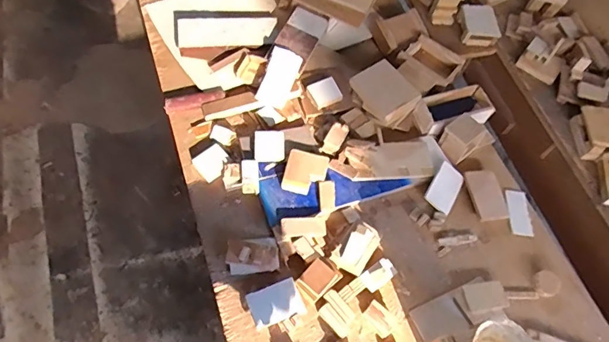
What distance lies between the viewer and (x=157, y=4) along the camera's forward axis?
0.88 m

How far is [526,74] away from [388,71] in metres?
0.28

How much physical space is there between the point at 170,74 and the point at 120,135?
934 mm

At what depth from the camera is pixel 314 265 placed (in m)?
0.64

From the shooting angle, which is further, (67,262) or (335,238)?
(67,262)

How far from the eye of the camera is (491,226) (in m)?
0.71

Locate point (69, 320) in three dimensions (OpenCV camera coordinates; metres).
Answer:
(-0.672, 0.428, 1.282)

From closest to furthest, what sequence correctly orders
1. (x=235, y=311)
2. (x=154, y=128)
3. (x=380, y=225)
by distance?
(x=235, y=311), (x=380, y=225), (x=154, y=128)

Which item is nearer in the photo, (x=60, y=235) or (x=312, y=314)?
(x=312, y=314)

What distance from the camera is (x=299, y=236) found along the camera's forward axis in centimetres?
66.0

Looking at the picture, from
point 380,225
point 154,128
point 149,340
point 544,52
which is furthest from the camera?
point 154,128

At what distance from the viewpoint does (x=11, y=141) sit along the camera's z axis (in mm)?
1524

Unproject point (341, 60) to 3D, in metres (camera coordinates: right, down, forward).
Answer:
(0.070, -0.209, 0.850)

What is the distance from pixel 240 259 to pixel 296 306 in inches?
4.05

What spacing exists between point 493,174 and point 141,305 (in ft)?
3.51

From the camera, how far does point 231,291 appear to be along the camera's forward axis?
634mm

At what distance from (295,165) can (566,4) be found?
671 mm

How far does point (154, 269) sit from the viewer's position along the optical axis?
54.79 inches

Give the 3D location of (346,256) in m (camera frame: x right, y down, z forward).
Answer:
(0.061, 0.124, 0.649)

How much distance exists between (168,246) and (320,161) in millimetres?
880

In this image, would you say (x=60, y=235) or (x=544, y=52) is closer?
(x=544, y=52)

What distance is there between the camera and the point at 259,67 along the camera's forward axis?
78.6 centimetres

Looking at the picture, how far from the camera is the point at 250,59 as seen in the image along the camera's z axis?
2.629ft
